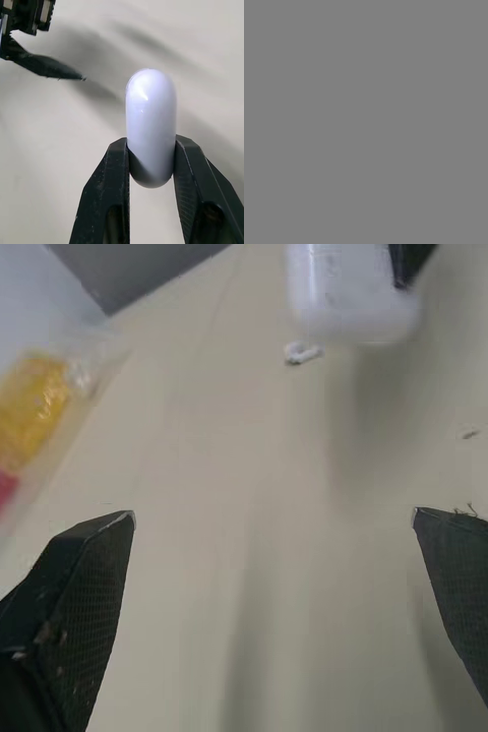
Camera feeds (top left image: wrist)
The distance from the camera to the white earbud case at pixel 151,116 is seven centimetres.
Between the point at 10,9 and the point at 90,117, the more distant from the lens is the point at 90,117.
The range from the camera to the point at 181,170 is eight centimetres.
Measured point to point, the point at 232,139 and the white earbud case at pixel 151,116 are twelve centimetres apart.
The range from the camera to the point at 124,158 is seven centimetres.
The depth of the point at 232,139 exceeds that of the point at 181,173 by nine centimetres.
